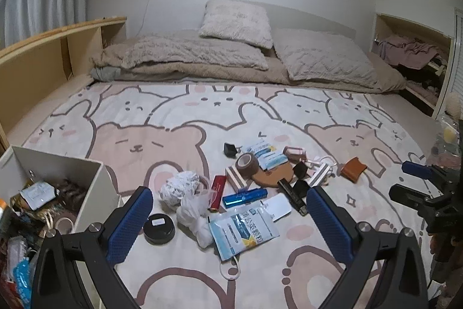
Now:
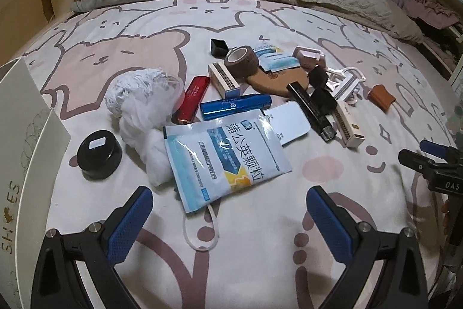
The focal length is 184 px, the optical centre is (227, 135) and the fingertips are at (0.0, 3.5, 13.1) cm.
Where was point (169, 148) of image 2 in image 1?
[211, 228]
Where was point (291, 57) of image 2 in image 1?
[282, 154]
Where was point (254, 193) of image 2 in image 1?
[258, 248]
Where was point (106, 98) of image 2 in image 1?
[162, 193]
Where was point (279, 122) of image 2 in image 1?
[272, 208]
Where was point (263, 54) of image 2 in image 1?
[261, 155]
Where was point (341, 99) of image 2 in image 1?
[315, 184]
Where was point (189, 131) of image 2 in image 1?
[221, 217]
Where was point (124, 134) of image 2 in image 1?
[181, 219]
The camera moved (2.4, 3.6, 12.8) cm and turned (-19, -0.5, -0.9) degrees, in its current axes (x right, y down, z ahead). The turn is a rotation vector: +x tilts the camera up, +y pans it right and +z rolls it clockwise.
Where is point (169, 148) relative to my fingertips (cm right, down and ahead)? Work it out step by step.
In image 1: (211, 228)
Lens distortion: small
Corrected for the turn = (211, 228) rotated by (19, 0.5, 0.9) degrees = (213, 160)
Disparity in x = 213 - 169 = 44 px
Pixels from centre = 213 - 227 = -14 px
Depth = (focal length × move right - pixels from centre × move ahead) / disparity = (184 × 2.4 - (-14) × 12.8) / 44 = (441.6 - (-179.2)) / 44 = 620.8 / 44 = 14.1 cm
Right of the camera ≈ -4.7 cm
Down from the camera ≈ 1.1 cm
Offset = (right, down, depth) - fingertips = (-4.7, 1.1, 14.1) - (0.0, 3.5, 13.1) = (-4.7, -2.4, 1.0) cm
If I closed now, would that point be between the fingertips? no
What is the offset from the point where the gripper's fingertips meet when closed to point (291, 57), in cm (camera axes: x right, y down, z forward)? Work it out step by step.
In image 1: (282, 154)
Lens distortion: too large to triangulate
Depth by eye ≈ 25.5 cm
Right of the camera ≈ 9.9 cm
Down from the camera ≈ -12.1 cm
Offset = (right, down, depth) - fingertips = (9.9, -12.1, 25.5) - (0.0, 3.5, 13.1) = (9.9, -15.6, 12.4) cm
If I closed now, would that point be between the fingertips? no
